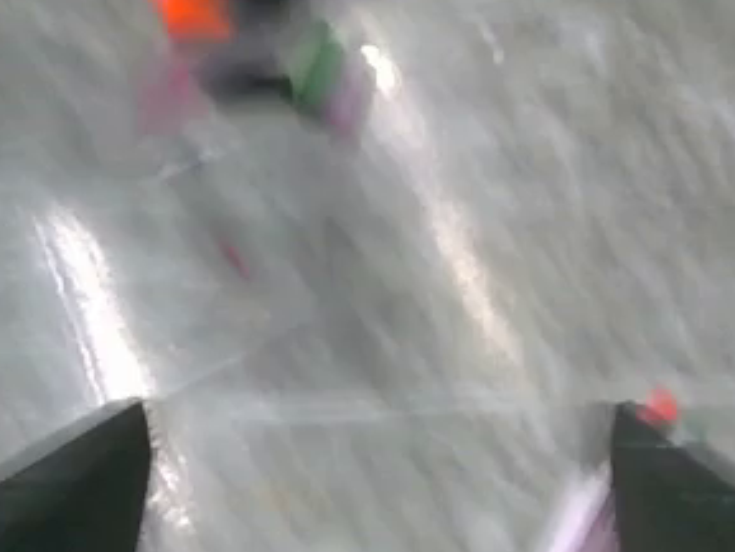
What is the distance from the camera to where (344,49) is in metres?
0.40

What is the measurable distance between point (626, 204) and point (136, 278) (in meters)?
0.19

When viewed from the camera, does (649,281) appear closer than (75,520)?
No

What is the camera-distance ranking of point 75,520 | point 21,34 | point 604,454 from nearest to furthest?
point 75,520 → point 604,454 → point 21,34

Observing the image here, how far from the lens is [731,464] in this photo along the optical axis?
0.34m

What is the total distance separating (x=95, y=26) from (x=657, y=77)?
0.23m

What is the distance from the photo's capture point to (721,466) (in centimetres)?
33.8

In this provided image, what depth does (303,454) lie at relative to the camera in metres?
0.35

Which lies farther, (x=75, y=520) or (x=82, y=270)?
(x=82, y=270)

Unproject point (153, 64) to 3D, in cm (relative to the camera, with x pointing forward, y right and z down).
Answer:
(40.7, -8.5, -8.4)

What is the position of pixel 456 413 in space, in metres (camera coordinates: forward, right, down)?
(0.352, 0.032, 0.049)

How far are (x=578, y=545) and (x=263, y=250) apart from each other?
156 millimetres

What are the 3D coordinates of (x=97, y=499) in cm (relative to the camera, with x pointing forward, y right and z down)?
(12.7, -3.4, 2.8)

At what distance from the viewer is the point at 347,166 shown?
38.5cm

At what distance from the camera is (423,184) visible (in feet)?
1.25

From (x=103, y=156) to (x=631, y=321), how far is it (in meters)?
0.21

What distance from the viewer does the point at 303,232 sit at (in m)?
0.38

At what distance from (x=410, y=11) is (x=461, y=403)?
160mm

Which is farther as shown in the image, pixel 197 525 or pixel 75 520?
pixel 197 525

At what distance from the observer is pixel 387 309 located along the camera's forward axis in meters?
0.37

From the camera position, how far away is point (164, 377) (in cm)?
36.7

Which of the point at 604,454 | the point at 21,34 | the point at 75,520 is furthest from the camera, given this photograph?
the point at 21,34

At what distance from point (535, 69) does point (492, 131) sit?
31mm
